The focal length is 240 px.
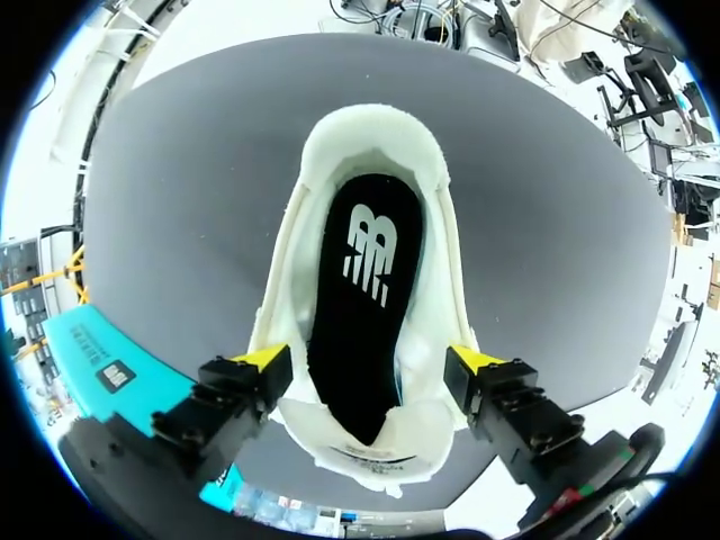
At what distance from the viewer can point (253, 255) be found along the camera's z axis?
0.609 ft

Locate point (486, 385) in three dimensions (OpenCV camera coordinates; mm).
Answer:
(39, 39, 62)

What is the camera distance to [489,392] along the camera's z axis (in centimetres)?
6.0

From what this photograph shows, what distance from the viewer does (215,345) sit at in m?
0.203

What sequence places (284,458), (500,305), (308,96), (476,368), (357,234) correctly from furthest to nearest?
(284,458)
(500,305)
(308,96)
(357,234)
(476,368)

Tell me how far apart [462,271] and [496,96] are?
17.1 centimetres

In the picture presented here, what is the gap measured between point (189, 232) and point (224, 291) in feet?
0.232

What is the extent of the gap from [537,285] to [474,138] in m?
0.145

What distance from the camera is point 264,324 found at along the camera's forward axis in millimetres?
96

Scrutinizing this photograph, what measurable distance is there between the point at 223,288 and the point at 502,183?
26.5 centimetres

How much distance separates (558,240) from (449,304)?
0.557 ft

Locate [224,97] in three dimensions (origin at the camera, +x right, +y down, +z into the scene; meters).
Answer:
(-0.141, -0.168, 0.162)

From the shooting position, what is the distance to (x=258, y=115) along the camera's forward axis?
0.165 meters

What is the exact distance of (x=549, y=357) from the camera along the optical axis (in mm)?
194

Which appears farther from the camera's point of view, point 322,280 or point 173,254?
point 173,254

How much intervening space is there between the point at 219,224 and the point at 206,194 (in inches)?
1.37

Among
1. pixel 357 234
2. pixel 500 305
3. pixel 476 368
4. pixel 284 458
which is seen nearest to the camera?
pixel 476 368

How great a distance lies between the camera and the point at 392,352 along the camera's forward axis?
142 millimetres

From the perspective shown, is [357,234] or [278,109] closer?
[357,234]

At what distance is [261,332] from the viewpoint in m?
0.095

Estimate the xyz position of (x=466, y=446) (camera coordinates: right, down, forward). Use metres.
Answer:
(0.130, 0.233, 0.218)

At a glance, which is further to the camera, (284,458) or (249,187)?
(284,458)

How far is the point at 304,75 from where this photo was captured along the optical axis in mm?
158
